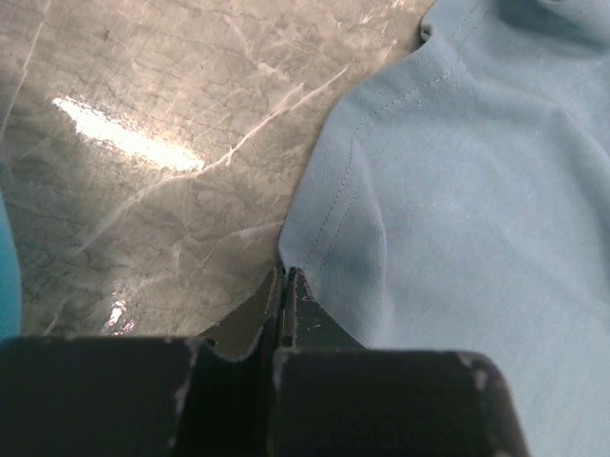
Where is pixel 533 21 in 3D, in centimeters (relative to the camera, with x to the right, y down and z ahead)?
(11.3, -10.3, 18.1)

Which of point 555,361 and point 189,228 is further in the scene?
point 555,361

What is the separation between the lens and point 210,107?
0.15 m

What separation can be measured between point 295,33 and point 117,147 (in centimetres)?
8.5

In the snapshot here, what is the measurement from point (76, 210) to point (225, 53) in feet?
0.27

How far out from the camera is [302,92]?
0.16 meters

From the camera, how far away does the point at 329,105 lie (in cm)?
16.1

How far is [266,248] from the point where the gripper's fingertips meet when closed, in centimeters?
1.7

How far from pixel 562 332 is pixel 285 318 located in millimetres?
192

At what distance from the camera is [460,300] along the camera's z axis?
18.6 centimetres

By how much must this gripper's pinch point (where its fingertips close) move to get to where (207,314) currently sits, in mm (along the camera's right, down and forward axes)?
(-33, 17, 3)

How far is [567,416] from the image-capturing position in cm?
21.5

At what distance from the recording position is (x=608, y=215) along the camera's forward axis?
203 mm

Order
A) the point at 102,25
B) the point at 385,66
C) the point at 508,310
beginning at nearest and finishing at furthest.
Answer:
the point at 102,25 → the point at 385,66 → the point at 508,310

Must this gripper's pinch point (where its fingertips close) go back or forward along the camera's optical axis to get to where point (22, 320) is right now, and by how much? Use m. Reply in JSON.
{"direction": "back", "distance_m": 0.018}

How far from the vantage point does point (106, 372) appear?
0.03 metres

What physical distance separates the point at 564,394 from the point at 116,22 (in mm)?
287

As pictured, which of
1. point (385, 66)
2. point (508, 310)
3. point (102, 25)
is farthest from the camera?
point (508, 310)

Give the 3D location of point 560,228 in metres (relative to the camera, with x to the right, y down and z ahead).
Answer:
(0.141, -0.002, 0.202)

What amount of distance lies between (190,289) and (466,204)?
0.444 ft

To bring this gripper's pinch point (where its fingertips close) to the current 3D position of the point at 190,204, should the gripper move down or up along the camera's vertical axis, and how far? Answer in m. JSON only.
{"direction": "up", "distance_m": 0.028}

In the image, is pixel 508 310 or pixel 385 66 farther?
pixel 508 310

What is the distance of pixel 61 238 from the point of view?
13.3cm

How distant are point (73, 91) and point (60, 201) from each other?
3.9 cm

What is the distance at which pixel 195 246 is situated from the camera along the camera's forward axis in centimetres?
14.8

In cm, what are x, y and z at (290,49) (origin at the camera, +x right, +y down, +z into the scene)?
(-0.6, -7.5, 15.4)
